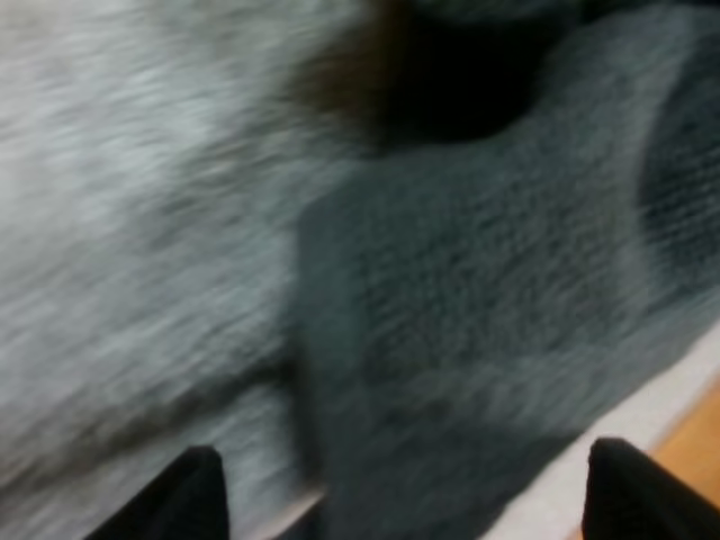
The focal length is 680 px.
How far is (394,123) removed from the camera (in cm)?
12.3

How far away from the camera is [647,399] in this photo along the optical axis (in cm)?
26.2

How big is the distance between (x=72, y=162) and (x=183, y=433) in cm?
4.6

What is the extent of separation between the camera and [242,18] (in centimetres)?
9.6

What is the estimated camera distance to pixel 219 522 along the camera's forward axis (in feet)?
0.311

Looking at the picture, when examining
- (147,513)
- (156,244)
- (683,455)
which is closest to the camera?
(147,513)

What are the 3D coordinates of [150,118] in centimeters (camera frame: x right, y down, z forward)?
(-2.9, -2.1, 9.1)

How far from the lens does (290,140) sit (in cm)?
10.8

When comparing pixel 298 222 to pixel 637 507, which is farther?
pixel 298 222

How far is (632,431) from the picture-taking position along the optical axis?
0.849 ft

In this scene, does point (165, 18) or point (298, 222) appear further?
point (298, 222)

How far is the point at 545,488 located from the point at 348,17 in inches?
6.27

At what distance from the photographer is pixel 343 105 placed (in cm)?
11.3

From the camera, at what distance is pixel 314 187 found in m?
0.114

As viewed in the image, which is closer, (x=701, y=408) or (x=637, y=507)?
(x=637, y=507)

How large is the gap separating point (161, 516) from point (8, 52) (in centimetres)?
5.4

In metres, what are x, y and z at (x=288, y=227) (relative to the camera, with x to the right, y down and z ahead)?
(-0.014, -0.009, 0.112)

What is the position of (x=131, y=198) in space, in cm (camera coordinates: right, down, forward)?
(-3.2, -1.1, 9.2)

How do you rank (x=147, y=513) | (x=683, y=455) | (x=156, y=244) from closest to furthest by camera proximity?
(x=147, y=513) → (x=156, y=244) → (x=683, y=455)

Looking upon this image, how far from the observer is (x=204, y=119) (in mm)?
96

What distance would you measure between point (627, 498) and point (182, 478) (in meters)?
0.054
